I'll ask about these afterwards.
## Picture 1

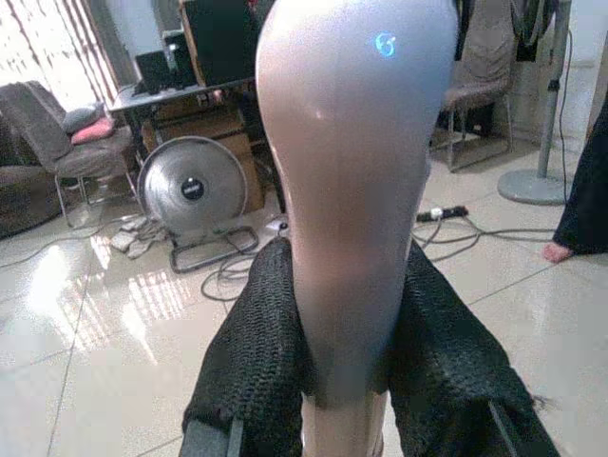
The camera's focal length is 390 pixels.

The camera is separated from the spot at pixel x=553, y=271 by 122.9cm.
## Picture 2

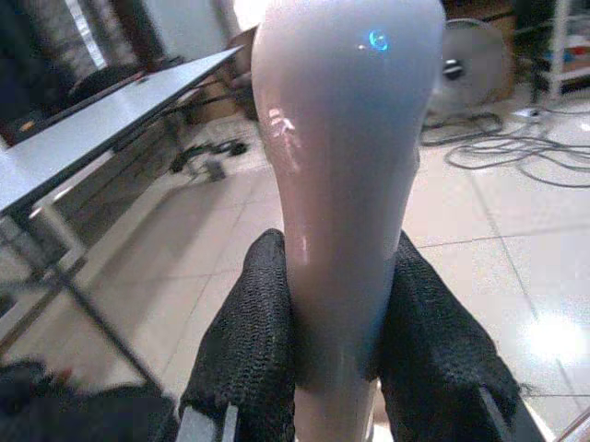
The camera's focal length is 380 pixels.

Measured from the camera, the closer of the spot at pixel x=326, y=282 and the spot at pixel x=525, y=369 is the spot at pixel x=326, y=282.
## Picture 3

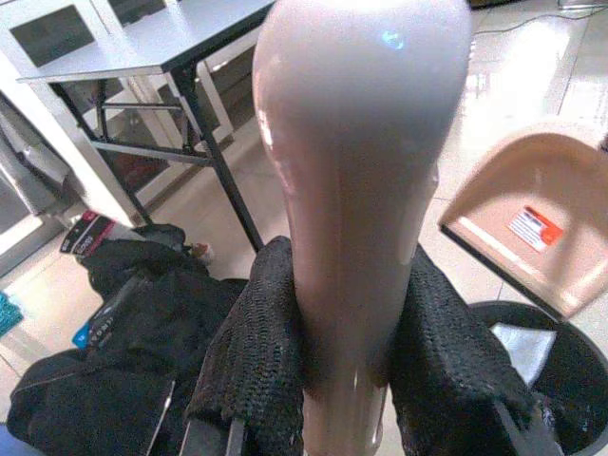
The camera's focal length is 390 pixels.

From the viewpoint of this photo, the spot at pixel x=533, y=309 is 55.3cm away.
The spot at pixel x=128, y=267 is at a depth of 99.2cm.
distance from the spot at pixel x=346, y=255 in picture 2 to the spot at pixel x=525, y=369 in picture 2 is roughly 94.0cm
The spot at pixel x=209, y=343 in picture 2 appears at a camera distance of 6.6cm.
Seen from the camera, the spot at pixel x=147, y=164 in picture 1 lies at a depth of 145.5cm.
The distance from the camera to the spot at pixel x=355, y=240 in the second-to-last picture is 6.0cm.
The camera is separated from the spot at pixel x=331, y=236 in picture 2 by 6.0cm.
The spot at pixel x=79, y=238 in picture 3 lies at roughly 100.3cm from the camera.
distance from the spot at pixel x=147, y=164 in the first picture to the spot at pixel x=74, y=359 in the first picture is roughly 70.6cm
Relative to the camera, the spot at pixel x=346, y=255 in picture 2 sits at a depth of 6.1cm.
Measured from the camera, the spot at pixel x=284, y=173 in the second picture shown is 6.0cm away.
